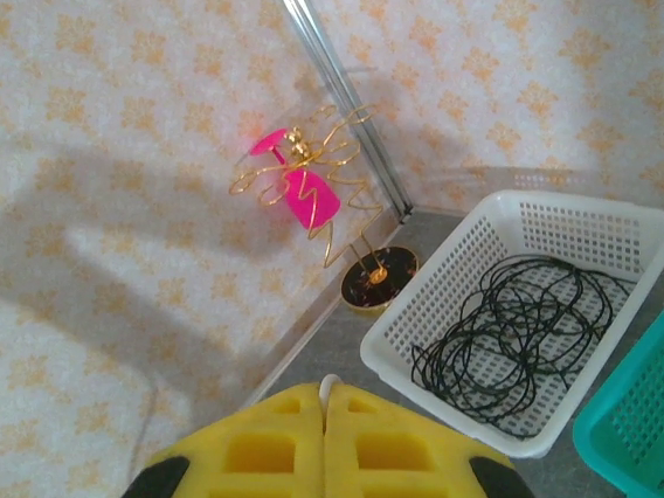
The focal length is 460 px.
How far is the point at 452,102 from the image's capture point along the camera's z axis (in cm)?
72.5

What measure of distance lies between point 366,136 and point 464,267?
1.182ft

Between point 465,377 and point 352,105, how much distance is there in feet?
1.754

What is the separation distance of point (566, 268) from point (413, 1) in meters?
0.439

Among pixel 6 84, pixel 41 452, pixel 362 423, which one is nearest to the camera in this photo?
pixel 362 423

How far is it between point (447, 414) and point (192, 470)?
47.0 cm

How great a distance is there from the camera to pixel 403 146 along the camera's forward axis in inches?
34.97

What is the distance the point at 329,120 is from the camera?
87.1 centimetres

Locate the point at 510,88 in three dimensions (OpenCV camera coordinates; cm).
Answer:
(25.2, -22.7, 63.9)

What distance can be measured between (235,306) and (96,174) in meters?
0.321

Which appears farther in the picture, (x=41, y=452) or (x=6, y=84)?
(x=41, y=452)

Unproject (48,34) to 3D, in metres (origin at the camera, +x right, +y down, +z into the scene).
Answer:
(-0.367, -0.278, 0.574)

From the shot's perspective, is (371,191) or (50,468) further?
(371,191)

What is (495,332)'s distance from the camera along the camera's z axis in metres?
0.639

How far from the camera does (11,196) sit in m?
0.585

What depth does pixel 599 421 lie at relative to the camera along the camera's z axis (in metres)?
0.417

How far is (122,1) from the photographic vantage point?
2.026 feet

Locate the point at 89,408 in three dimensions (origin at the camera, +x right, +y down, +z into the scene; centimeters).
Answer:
(-37.1, 24.4, 69.8)

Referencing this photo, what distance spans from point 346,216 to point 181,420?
48.9 centimetres

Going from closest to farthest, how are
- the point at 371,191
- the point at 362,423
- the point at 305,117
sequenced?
the point at 362,423 < the point at 305,117 < the point at 371,191

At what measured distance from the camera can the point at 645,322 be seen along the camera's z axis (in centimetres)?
56.6

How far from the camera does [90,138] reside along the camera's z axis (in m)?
0.628

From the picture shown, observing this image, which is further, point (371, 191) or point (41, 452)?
point (371, 191)
